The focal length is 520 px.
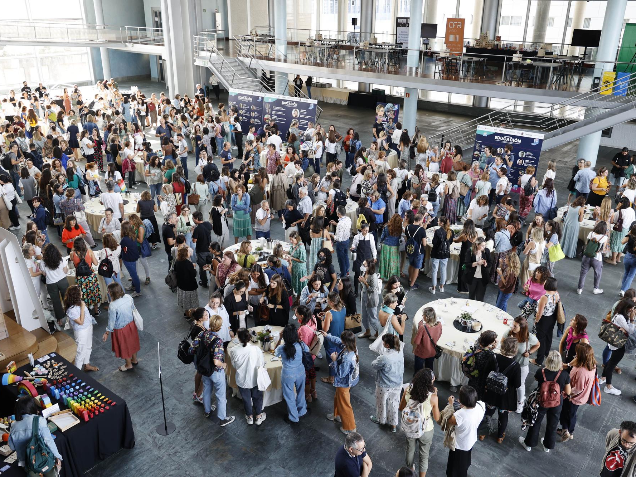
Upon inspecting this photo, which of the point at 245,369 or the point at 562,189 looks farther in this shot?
the point at 562,189

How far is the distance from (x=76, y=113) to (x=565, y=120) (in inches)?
638

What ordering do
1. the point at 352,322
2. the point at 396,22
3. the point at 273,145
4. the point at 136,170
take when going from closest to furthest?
the point at 352,322 → the point at 273,145 → the point at 136,170 → the point at 396,22

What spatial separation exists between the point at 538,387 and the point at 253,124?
13626 mm

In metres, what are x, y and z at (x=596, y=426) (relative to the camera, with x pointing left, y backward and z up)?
(-3.17, -5.89, -2.14)

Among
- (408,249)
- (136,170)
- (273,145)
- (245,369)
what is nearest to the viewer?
(245,369)

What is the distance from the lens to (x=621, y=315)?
19.5ft

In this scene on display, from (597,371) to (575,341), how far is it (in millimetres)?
1441

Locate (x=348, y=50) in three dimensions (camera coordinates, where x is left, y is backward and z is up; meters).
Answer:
(-1.31, -22.60, 8.16)

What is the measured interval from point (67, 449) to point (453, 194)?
8.01 metres

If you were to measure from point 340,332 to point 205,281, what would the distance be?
11.0ft

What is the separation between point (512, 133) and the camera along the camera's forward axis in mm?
12451

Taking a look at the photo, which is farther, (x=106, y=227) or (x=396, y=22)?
(x=396, y=22)

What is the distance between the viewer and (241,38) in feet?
79.3

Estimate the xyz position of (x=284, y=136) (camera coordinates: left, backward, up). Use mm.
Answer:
(1049, -16223, 3194)

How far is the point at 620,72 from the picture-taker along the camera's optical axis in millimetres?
13969

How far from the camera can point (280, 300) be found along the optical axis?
6482 mm

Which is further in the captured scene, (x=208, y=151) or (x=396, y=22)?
(x=396, y=22)

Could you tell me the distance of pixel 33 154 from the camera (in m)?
12.7

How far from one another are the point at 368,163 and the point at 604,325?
6.58 metres

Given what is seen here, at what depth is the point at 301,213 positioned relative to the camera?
350 inches

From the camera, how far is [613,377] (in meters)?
6.74

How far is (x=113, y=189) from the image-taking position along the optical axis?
32.1 ft
